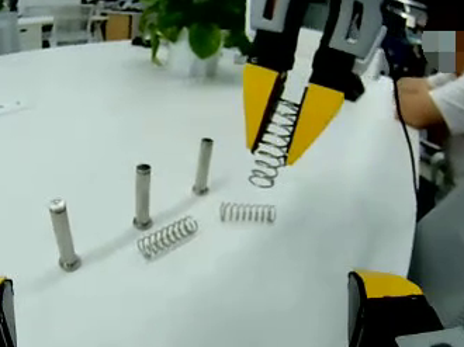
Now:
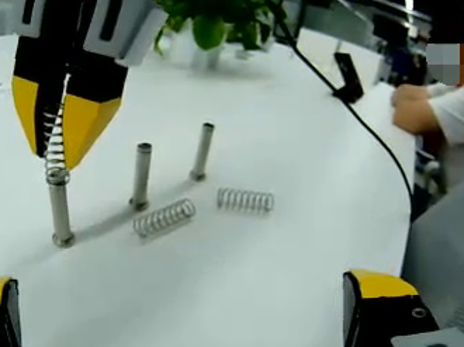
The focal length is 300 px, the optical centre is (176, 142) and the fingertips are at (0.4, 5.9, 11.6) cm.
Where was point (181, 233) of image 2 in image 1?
[185, 250]
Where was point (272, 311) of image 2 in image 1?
[277, 322]
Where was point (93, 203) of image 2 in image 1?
[97, 226]
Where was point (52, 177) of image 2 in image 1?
[54, 205]
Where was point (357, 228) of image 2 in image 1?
[362, 233]
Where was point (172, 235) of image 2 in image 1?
[176, 253]
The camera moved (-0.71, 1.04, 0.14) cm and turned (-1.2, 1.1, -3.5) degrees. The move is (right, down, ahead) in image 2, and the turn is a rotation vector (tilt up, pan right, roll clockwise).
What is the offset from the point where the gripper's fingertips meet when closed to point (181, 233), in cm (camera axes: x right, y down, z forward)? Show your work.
In image 1: (185, 250)
Lens distortion: too large to triangulate
Estimated depth ≈ 23.3 cm
Right of the camera ≈ 0.4 cm
Down from the camera ≈ 7.3 cm
From the fingertips = (right, down, depth) - fingertips = (0.4, 7.3, 23.3) - (0.4, 5.9, 11.6) = (0.0, 1.4, 11.7) cm
If I closed now, would that point be between the fingertips? no
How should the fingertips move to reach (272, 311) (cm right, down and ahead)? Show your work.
In image 1: (277, 322)
Lens distortion: large, but it has little effect on this depth
Without the rotation = (277, 322) rotated by (1.2, -1.1, 3.5) degrees = (259, 318)
Shift in x = 259 - 272 = -13 px
Pixels from centre = 259 - 176 = 83 px
Depth = (focal length * move right - pixels from centre * move ahead) / shift = (300 * (-0.71) - 83 * 0.14) / (-13) = (-213 - 11.62) / (-13) = -224.62 / (-13) = 17.3 cm
Right of the camera ≈ 6.5 cm
Down from the camera ≈ 11.5 cm
From the fingertips = (right, down, depth) - fingertips = (6.5, 11.5, 17.3) - (0.4, 5.9, 11.6) = (6.1, 5.6, 5.7) cm
If I closed now, would that point be between the fingertips? no
